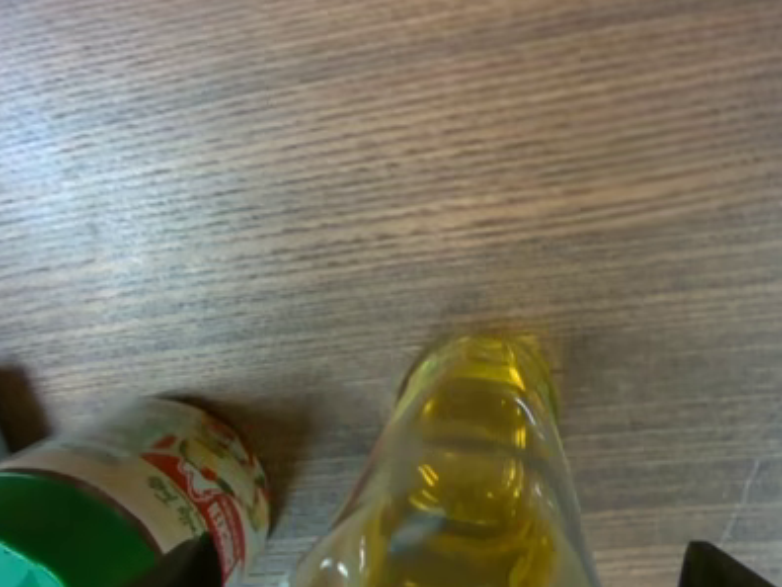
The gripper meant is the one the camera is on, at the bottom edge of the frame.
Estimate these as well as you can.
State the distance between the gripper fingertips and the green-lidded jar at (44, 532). 3.2 inches from the fingertips.
